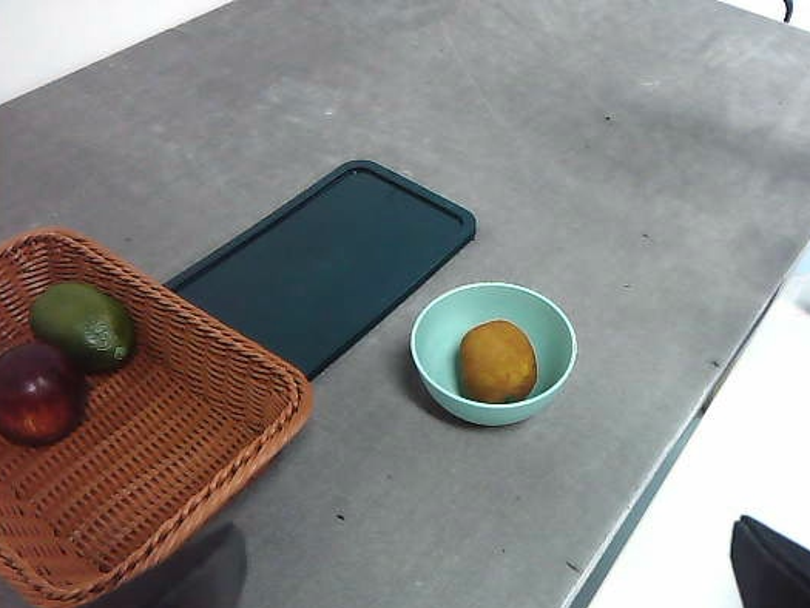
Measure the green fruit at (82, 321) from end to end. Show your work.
Actual size ≈ 7.4 cm
Edge pixels: (42, 293), (129, 355)
Size in pixels = sqrt((129 - 42)^2 + (355 - 293)^2) = 107 px
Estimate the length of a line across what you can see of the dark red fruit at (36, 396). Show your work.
Actual size ≈ 6.7 cm
Edge pixels: (36, 343), (36, 445)
Size in pixels = 445 - 343 = 102 px
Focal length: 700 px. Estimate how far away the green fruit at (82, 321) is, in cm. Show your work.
Depth = focal length * actual size / size in pixels = 700 * 7.4 / 107 = 48.4 cm
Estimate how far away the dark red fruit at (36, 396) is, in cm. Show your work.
Depth = focal length * actual size / size in pixels = 700 * 6.7 / 102 = 46.0 cm
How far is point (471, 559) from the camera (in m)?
0.458
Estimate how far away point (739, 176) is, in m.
0.731
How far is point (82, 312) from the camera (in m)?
0.494
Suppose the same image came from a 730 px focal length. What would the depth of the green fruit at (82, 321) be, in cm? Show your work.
Depth = focal length * actual size / size in pixels = 730 * 7.4 / 107 = 50.5 cm
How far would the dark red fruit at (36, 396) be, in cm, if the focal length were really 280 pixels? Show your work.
Depth = focal length * actual size / size in pixels = 280 * 6.7 / 102 = 18.4 cm
